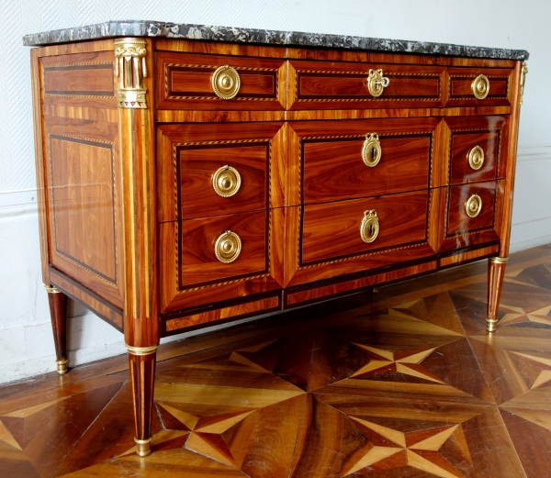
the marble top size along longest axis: 1.2 m
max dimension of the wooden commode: 1.2 m
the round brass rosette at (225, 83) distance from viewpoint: 2.5 m
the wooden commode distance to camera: 2.6 m
